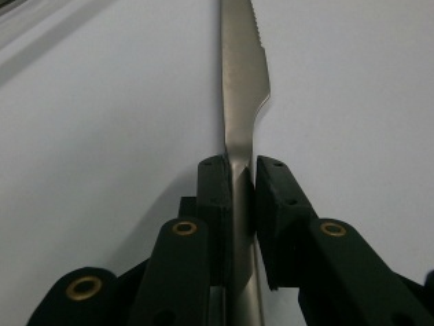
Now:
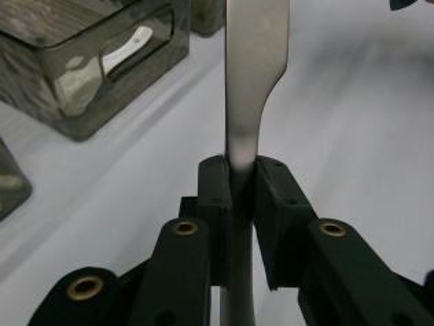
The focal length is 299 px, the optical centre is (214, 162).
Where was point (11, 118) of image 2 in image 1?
out of view
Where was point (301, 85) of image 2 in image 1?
out of view
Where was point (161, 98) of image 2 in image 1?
out of view
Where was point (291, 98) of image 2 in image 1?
out of view
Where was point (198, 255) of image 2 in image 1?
on the gripper
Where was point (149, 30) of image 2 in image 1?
out of view
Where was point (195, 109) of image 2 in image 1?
out of view
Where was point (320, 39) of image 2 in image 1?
out of view
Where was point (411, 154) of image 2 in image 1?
out of view
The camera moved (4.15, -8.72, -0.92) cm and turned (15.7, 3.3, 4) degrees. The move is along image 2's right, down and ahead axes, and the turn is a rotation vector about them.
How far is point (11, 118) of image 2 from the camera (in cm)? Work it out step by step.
Match in image 1: out of view, so can't triangulate
Depth by eye: about 22.9 cm
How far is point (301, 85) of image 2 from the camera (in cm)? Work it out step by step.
Match in image 1: out of view, so can't triangulate
Depth by eye: about 28.5 cm
